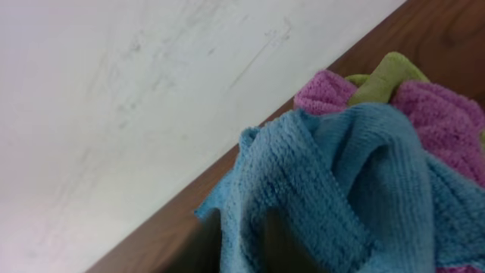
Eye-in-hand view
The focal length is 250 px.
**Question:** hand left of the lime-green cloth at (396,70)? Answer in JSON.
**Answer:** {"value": true}

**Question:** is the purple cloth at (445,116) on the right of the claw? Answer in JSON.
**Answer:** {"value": true}

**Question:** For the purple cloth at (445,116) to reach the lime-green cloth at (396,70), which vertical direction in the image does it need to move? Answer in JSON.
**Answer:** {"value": "up"}

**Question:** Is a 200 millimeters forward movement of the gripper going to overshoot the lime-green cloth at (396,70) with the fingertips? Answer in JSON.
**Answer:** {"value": true}

